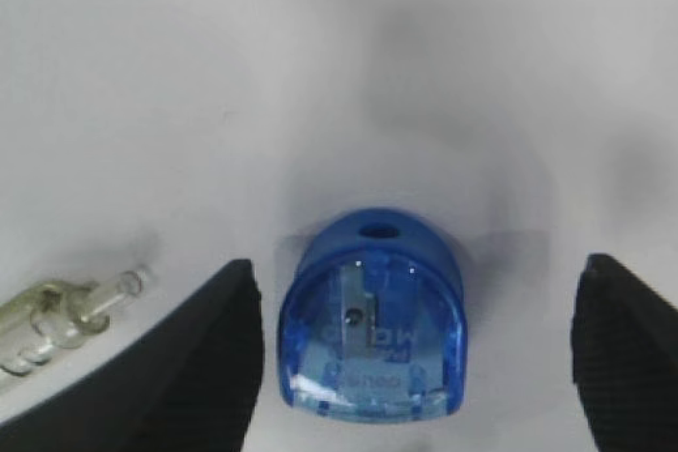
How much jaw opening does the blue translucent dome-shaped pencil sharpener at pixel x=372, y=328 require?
roughly 1.4 inches
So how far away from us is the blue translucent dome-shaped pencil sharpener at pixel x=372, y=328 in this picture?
Looks like 4.7 inches.
